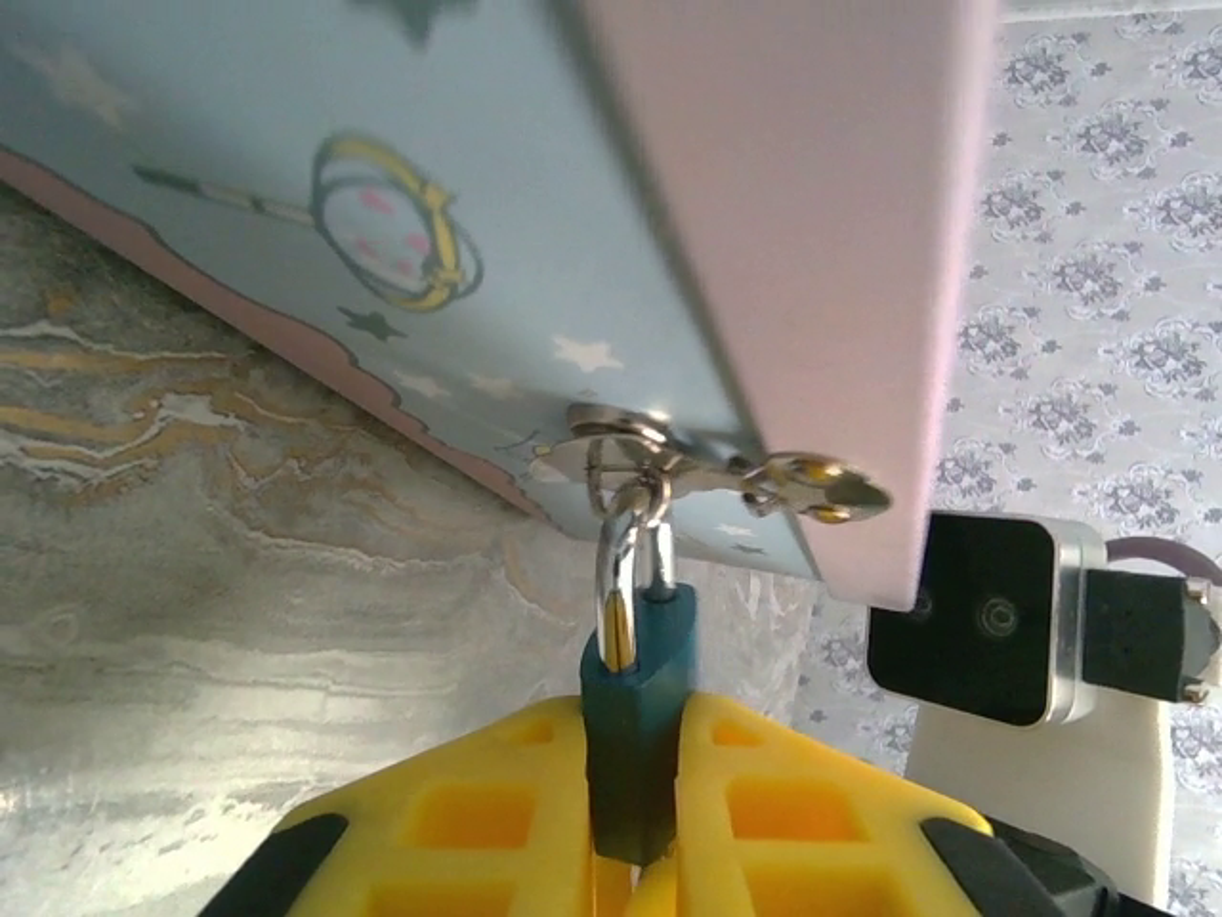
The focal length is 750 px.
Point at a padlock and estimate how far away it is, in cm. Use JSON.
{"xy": [638, 660], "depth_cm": 8.1}
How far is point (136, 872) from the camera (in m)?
0.093
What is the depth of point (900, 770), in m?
0.630
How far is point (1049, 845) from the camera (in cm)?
13.4
